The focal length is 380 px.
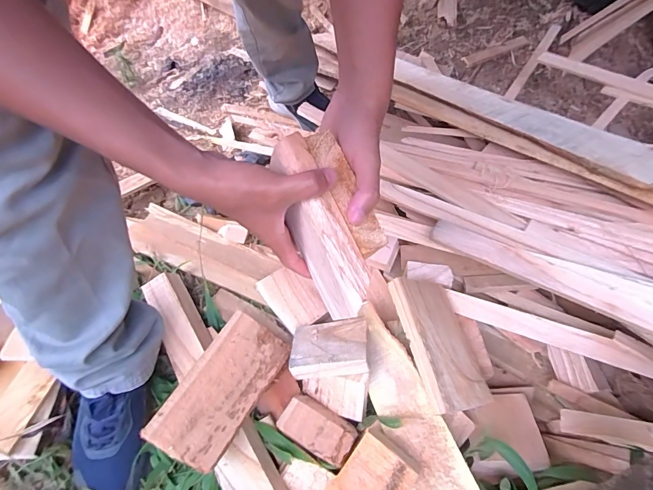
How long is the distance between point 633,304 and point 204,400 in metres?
0.588

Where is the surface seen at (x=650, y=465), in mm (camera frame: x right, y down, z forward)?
(285, 194, 336)

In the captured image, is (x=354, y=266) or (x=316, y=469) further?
(x=316, y=469)

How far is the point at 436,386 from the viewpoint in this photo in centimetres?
54.0

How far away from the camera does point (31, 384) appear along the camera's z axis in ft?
1.872

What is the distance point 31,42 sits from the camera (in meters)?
0.247

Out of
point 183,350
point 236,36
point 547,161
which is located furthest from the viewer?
point 236,36

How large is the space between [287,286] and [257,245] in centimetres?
13.3

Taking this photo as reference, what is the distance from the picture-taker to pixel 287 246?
1.250 feet

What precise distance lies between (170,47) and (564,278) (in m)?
1.433

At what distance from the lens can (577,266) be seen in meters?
0.549

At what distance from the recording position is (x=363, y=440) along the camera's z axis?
1.657 feet

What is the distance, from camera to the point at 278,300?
2.325 feet

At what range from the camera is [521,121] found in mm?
743

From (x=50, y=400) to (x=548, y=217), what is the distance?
32.68 inches

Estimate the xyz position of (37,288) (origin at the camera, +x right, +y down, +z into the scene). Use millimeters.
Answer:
(-309, 47, 411)

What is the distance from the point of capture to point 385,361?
0.615 meters

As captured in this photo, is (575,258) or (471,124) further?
(471,124)

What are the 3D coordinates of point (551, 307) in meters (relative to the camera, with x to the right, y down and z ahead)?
(0.419, 0.116, 0.712)

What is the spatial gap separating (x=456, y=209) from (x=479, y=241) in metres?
0.084

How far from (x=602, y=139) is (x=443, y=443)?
594 millimetres

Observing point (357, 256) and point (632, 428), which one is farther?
point (632, 428)

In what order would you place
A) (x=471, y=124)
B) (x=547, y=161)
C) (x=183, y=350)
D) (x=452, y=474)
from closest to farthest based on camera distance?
(x=452, y=474) < (x=183, y=350) < (x=547, y=161) < (x=471, y=124)
